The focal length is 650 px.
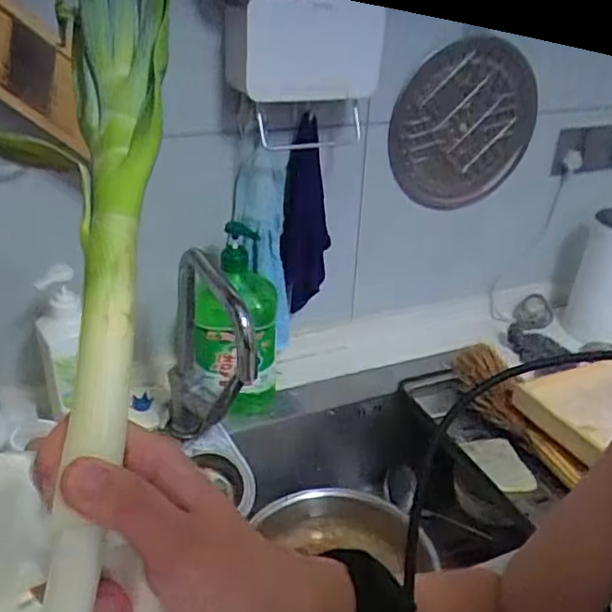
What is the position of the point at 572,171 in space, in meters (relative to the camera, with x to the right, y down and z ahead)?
(0.530, -0.268, 1.285)

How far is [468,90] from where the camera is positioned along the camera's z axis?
3.665 ft

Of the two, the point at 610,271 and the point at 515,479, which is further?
the point at 610,271

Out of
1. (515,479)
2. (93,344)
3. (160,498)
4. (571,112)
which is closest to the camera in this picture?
(160,498)

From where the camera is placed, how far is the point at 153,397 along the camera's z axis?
1.037m

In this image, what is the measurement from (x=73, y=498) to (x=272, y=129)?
2.622 feet

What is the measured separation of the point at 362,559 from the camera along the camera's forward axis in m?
0.321

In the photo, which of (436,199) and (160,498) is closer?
(160,498)

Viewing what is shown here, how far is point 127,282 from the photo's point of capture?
0.279 m

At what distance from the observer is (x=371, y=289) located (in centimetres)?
119.5

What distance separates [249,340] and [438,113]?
595mm

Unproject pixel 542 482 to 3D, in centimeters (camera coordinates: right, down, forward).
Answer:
(36.3, 27.1, 99.1)

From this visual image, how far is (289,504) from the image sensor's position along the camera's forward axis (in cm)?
103.0

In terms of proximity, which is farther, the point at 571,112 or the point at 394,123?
the point at 571,112

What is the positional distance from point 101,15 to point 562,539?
1.297 ft

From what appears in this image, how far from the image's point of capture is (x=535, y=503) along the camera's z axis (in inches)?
38.48

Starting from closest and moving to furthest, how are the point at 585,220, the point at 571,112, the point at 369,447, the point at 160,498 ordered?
the point at 160,498, the point at 369,447, the point at 571,112, the point at 585,220

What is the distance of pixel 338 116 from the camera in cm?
94.7

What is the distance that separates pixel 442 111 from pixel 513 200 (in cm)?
26.0

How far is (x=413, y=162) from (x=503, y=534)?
65.3cm

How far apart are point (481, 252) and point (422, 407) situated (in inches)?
13.88

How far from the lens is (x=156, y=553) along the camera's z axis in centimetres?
22.7

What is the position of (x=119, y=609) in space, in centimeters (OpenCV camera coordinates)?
(-6.8, 11.1, 23.7)
